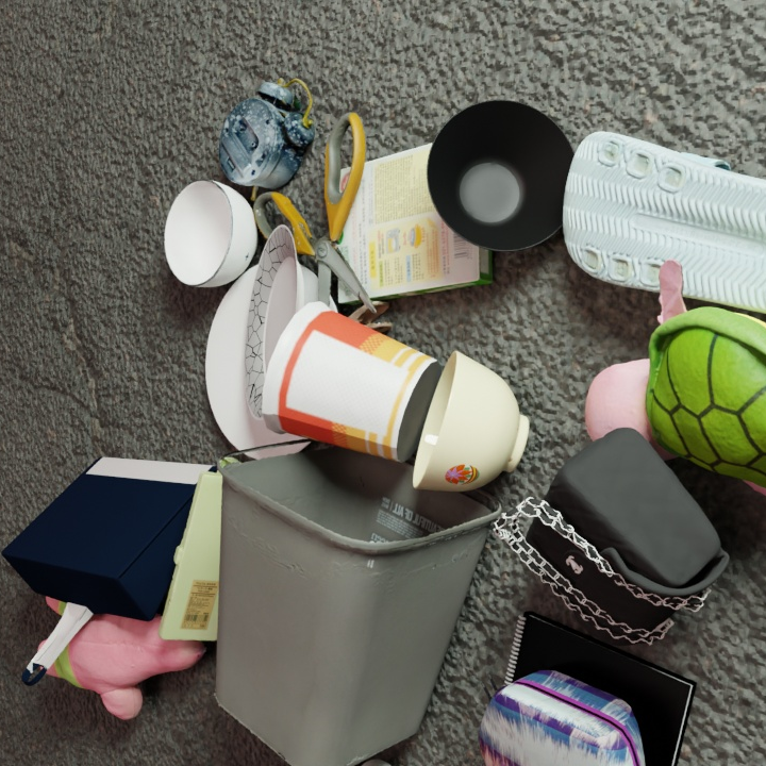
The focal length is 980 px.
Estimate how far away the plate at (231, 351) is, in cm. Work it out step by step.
Edges: (254, 266), (238, 450)
Physical size ≈ 19.3 cm
Size in the image = √((254 - 238)² + (450 - 266)²) = 185 px
Depth = focal length · physical size / size in the image = 980 · 19.3 / 185 = 102.2 cm
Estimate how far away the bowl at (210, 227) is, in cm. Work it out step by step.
Edges: (210, 180), (210, 288)
Physical size ≈ 11.5 cm
Size in the image = 288 - 180 = 108 px
Depth = focal length · physical size / size in the image = 980 · 11.5 / 108 = 104.4 cm
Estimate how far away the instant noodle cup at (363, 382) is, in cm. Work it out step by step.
Edges: (270, 358), (427, 409)
Physical size ≈ 14.6 cm
Size in the image = √((427 - 270)² + (409 - 358)²) = 165 px
Depth = focal length · physical size / size in the image = 980 · 14.6 / 165 = 86.7 cm
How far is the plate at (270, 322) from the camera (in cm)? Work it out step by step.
Edges: (289, 227), (253, 417)
Physical size ≈ 18.7 cm
Size in the image = √((289 - 253)² + (417 - 227)²) = 193 px
Depth = focal length · physical size / size in the image = 980 · 18.7 / 193 = 95.0 cm
